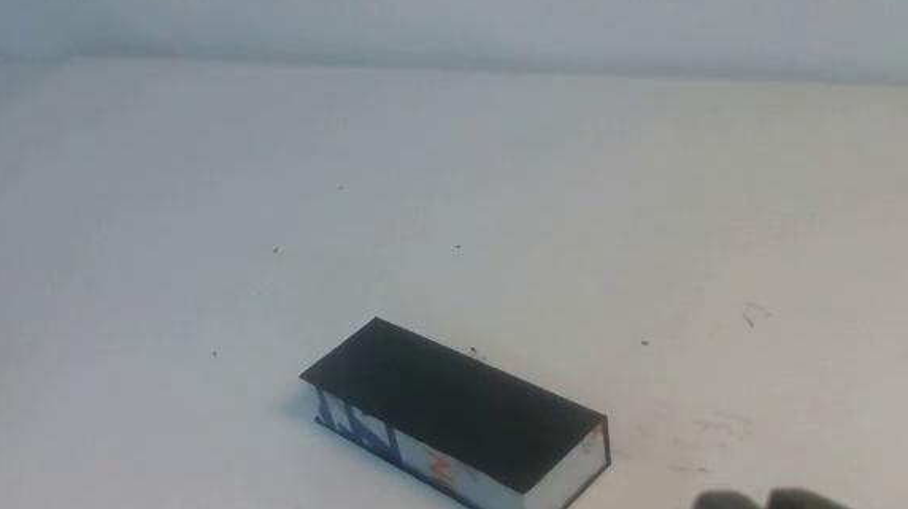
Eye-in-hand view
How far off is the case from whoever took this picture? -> 51.1 centimetres
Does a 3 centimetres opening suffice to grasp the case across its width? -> no
